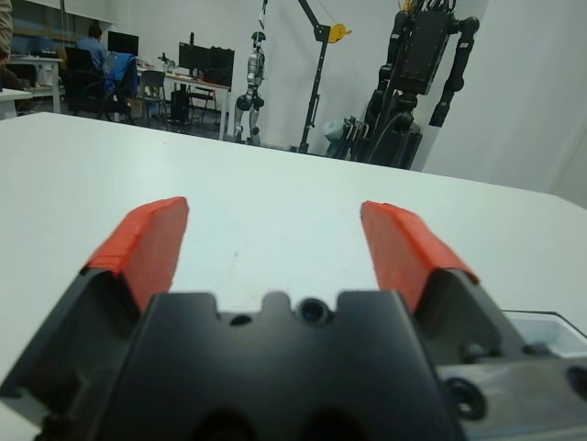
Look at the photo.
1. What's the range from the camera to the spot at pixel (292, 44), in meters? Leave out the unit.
2.587
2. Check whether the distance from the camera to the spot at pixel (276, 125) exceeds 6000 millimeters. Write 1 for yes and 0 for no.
0
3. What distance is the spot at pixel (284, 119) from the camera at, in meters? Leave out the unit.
2.850
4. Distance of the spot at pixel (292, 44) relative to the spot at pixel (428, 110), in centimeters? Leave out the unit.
138.3
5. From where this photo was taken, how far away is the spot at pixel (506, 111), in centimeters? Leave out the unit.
250.9
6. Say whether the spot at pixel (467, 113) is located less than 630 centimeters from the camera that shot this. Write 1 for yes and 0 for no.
1
